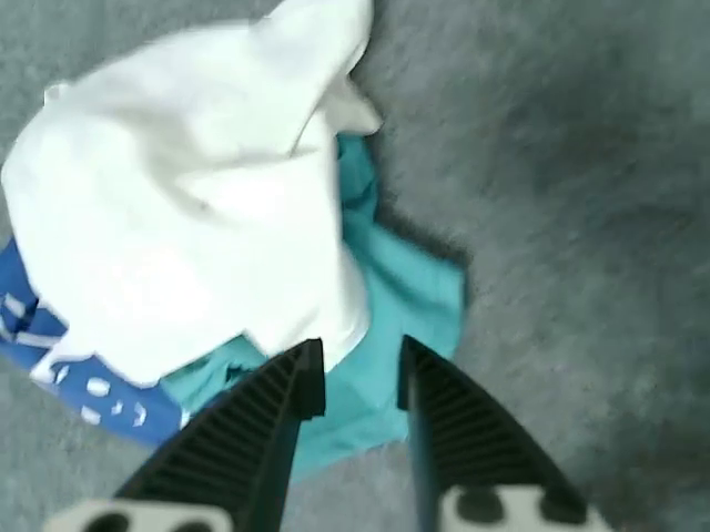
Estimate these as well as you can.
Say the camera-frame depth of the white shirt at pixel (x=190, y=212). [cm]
21.7 centimetres.
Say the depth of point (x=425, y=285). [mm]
242 millimetres.
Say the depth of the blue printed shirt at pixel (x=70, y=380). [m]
0.258 metres.
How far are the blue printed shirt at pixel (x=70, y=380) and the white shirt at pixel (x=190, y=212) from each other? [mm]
118 millimetres.
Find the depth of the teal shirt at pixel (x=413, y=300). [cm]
24.0 centimetres.
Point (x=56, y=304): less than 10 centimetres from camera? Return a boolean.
False
